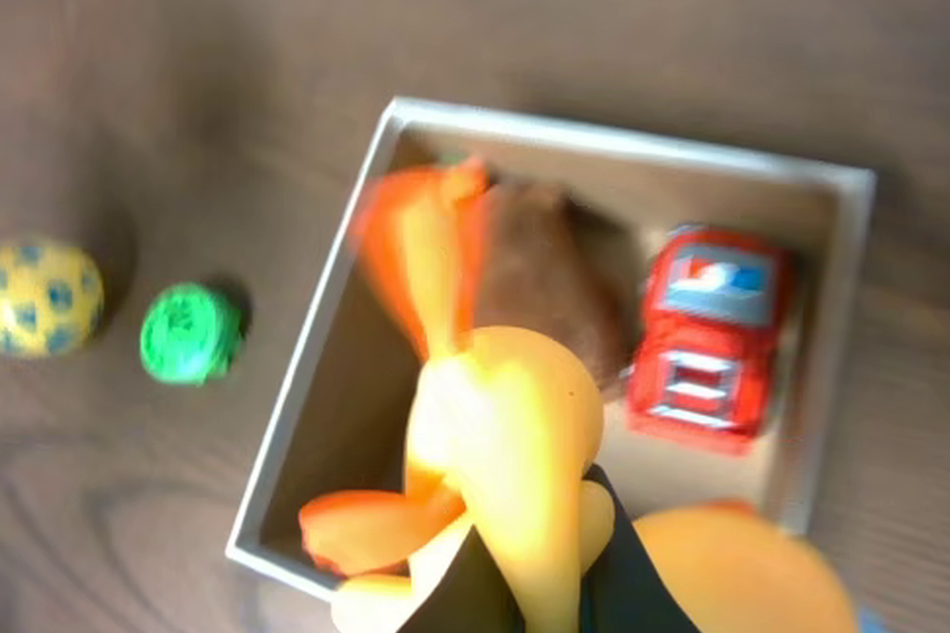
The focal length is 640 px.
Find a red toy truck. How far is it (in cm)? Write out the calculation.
Pixel: (715, 296)
Opposite edges: (690, 444), (726, 232)
Apparent span = sqrt((726 - 690)^2 + (444 - 232)^2) = 215 px
True span ≈ 8.5 cm
Distance from the camera = focal length * true span / apparent span = 640 * 8.5 / 215 = 25.3 cm
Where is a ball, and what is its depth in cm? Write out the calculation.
Pixel: (32, 287)
Opposite edges: (33, 238), (33, 357)
Apparent span = 357 - 238 = 119 px
True span ≈ 6.9 cm
Distance from the camera = focal length * true span / apparent span = 640 * 6.9 / 119 = 37.1 cm
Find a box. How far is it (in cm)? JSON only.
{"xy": [651, 181], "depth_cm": 25.3}
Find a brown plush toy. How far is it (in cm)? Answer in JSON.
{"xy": [541, 289], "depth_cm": 26.0}
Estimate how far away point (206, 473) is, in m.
0.351
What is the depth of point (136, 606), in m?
0.342
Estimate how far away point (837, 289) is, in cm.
21.1
